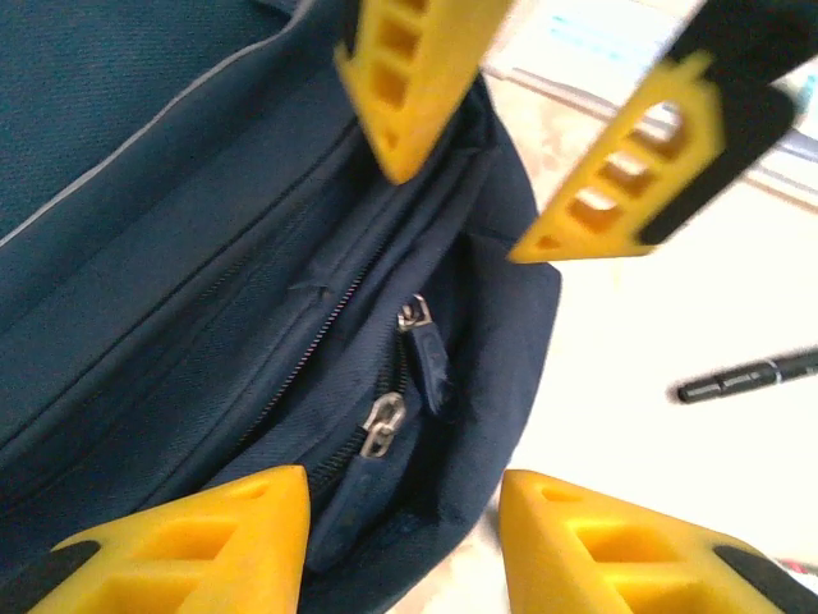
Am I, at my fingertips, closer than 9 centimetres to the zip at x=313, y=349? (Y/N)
Y.
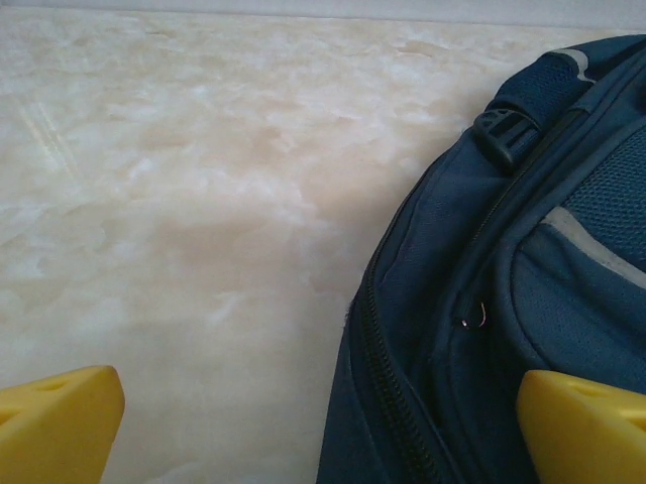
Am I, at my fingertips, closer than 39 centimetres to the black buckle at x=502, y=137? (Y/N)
Y.
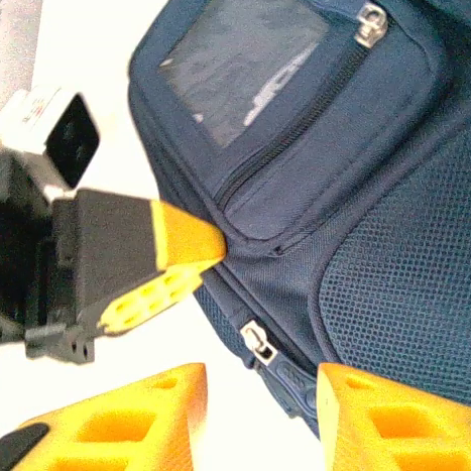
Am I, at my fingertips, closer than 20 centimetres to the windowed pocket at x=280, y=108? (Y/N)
Y.
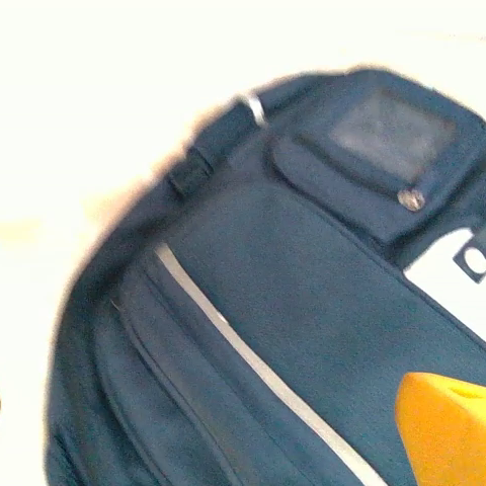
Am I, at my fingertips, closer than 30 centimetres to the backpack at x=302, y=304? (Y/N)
Y.
